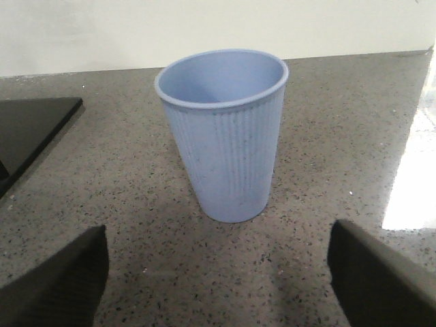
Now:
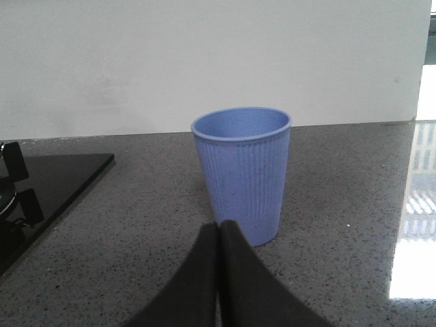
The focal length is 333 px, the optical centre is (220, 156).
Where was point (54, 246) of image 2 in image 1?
[10, 221]
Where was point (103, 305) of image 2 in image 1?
hidden
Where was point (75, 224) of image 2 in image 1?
[35, 191]
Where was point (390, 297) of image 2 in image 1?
hidden
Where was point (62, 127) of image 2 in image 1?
[23, 63]
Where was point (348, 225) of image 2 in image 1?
[350, 192]
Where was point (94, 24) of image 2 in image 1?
out of view
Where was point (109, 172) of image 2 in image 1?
[76, 121]
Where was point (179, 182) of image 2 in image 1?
[156, 134]
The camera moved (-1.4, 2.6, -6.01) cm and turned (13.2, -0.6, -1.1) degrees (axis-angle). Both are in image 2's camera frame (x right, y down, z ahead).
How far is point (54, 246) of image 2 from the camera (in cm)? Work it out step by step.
Same point in image 1: (10, 221)
Lens distortion: small
Without the rotation = (10, 221) rotated by (-13.2, 0.6, 1.1) degrees = (-3, 301)
Shift in x = -3 - 54 = -57 px
Pixels from centre = -3 - 220 = -223 px
Depth = (focal length × move right - pixels from centre × move ahead) / shift = (333 × (-1.4) - (-223) × (-6.01)) / (-57) = (-466.2 - 1340.23) / (-57) = -1806.43 / (-57) = 31.7 cm
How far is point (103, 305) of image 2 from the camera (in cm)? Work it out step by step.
Same point in image 1: hidden, so can't triangulate
Depth by eye ≈ 24.6 cm
